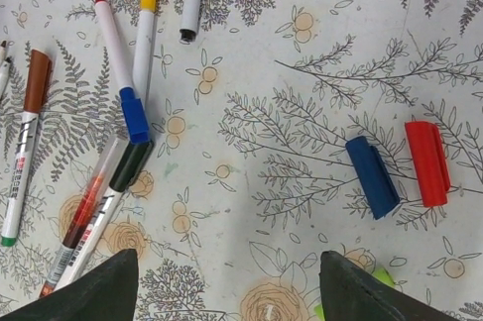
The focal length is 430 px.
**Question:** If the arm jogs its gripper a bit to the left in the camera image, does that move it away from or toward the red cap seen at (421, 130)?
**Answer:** Away from

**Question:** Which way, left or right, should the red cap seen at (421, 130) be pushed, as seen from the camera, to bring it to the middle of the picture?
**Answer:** Left

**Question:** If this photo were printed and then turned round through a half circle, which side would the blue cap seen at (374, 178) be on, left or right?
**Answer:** Left

